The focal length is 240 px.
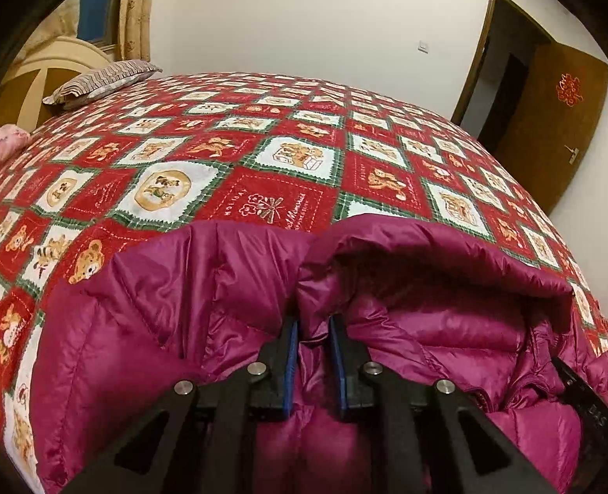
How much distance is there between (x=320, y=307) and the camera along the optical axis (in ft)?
0.363

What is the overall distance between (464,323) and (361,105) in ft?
2.040

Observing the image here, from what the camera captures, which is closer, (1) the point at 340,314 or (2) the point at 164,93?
(1) the point at 340,314

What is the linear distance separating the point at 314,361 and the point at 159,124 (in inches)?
16.24

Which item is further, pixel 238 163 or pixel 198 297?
pixel 238 163

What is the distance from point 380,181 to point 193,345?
0.233 m

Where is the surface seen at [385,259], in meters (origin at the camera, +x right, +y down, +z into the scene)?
(0.041, 0.006, 0.117)

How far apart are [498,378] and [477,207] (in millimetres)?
239

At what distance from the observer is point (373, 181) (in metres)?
0.243

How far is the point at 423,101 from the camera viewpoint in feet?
4.072

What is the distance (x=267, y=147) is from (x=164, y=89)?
640mm

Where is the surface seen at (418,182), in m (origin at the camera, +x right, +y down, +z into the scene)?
(0.143, -0.083, 0.269)

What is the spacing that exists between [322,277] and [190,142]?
0.825 ft

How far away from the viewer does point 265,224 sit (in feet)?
0.557

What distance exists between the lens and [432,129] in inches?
21.09

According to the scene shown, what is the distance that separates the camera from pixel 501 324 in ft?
0.403

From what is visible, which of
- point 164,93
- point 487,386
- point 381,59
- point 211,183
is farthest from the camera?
point 381,59

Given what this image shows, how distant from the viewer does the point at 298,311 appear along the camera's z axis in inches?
4.50

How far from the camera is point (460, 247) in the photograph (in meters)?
0.113

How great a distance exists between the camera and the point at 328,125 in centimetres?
35.3

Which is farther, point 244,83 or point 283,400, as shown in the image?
point 244,83

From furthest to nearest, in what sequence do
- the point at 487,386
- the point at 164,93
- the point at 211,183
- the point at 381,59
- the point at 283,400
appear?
the point at 381,59 > the point at 164,93 > the point at 211,183 > the point at 487,386 > the point at 283,400

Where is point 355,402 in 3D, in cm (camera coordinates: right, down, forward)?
(1.6, 4.8, 6.2)
